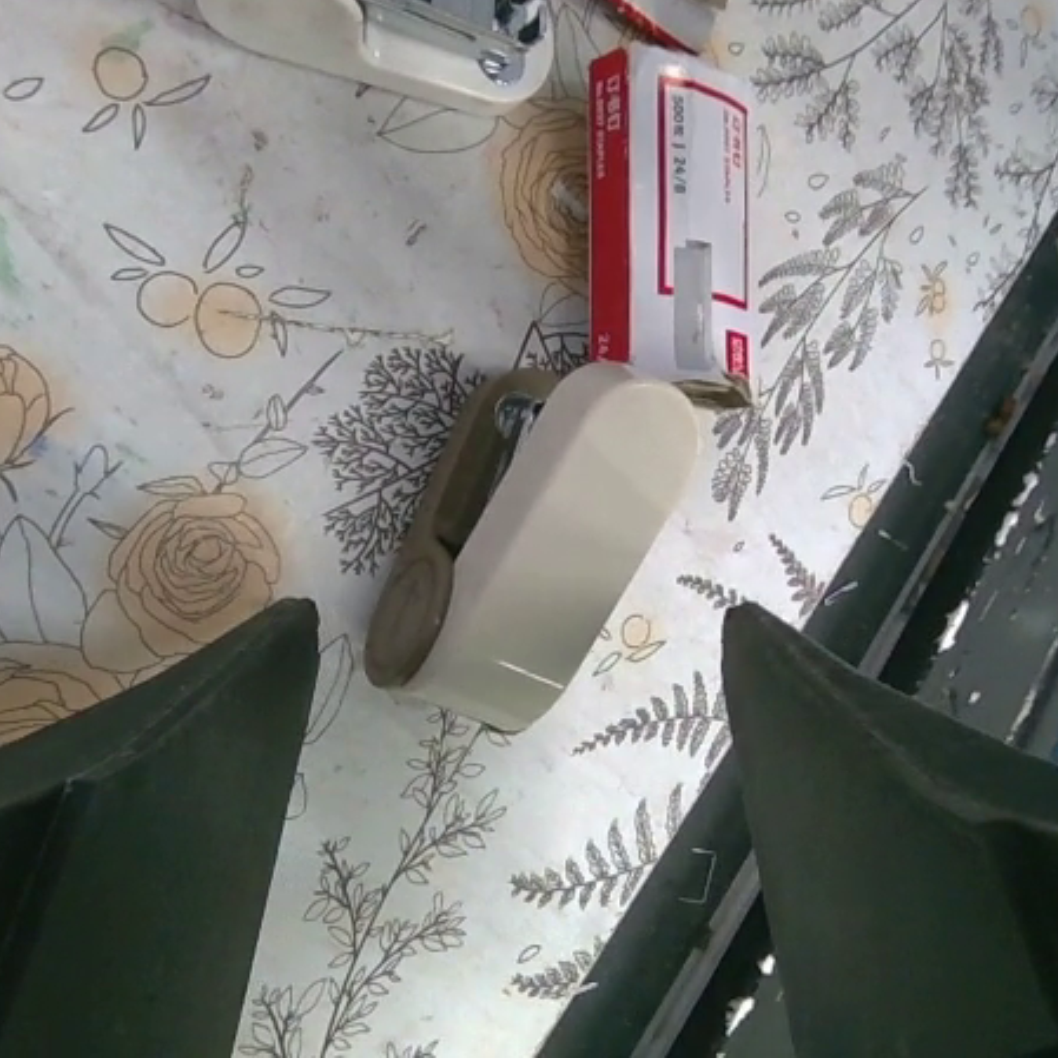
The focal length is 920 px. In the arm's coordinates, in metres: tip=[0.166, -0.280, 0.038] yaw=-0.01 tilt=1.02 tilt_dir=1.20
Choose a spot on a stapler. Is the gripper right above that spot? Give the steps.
Stapler: at (557, 486)
Spot straight below the gripper: (514, 619)
Offset right in the picture: about 0.000 m
Offset up in the picture: about 0.021 m
Picture right, in the arm's axes = (cos(yaw), sin(yaw)) = (cos(-0.01), sin(-0.01)) = (1.000, -0.010)
Picture up, in the arm's axes = (-sin(yaw), cos(yaw)) = (0.010, 1.000)
Move = offset right * picture right + offset up * picture up = 0.000 * (1.000, -0.010) + 0.021 * (0.010, 1.000) = (0.000, 0.021) m
New position = tip + move = (0.166, -0.280) + (0.000, 0.021) = (0.166, -0.259) m
Length of the move = sqrt(0.000^2 + 0.021^2) = 0.021 m
Lined up (within 0.02 m)? 0.021 >= 0.02, so no
